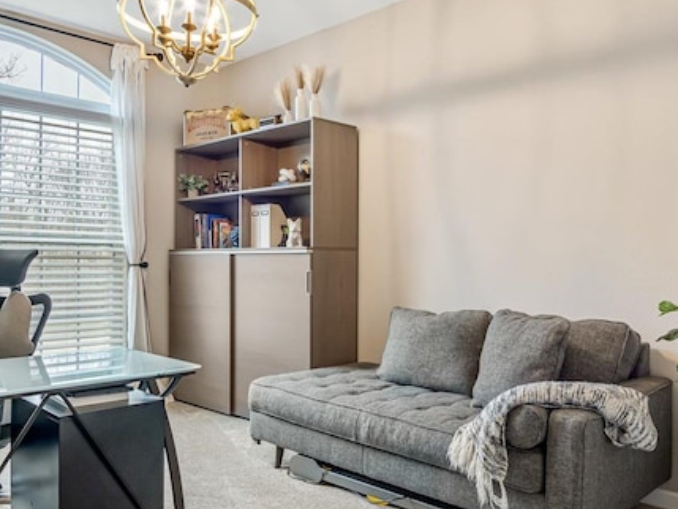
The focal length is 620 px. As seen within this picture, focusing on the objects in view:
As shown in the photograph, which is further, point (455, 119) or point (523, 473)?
point (455, 119)

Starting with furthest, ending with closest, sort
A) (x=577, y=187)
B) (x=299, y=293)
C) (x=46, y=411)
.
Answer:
1. (x=299, y=293)
2. (x=577, y=187)
3. (x=46, y=411)

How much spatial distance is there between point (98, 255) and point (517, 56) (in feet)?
10.6

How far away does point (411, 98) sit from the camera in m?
3.94

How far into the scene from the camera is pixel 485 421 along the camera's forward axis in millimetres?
2323

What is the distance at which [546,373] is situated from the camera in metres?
2.67

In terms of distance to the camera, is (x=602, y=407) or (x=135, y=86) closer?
(x=602, y=407)

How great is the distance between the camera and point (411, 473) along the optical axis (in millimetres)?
2618

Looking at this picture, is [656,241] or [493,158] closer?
[656,241]

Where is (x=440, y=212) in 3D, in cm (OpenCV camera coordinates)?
(61, -25, 375)

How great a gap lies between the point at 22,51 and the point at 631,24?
3889 millimetres

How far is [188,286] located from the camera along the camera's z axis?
4.82m

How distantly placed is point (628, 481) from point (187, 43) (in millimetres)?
2390

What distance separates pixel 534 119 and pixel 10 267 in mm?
2709

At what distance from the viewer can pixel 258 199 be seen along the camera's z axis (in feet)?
15.0

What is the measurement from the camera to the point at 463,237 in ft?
11.9

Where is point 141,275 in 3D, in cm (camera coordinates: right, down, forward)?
(-149, 16, 469)

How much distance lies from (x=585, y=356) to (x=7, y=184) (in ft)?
12.3

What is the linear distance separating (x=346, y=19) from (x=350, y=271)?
5.71 feet

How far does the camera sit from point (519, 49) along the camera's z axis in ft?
11.2

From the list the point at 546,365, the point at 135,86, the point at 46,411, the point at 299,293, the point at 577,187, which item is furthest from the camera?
the point at 135,86

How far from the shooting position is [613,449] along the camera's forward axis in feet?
7.69

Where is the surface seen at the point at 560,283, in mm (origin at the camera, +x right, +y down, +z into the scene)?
(1154, 153, 3214)
